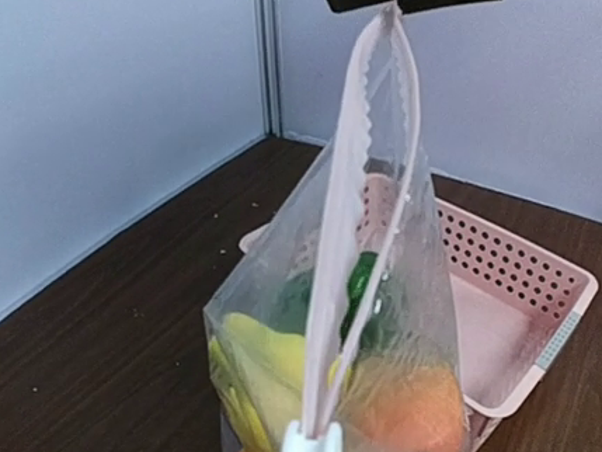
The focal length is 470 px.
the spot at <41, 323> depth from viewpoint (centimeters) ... 48.5
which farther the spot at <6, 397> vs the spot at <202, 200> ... spot at <202, 200>
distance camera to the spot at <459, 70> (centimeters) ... 68.4
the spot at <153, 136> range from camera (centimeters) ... 67.6
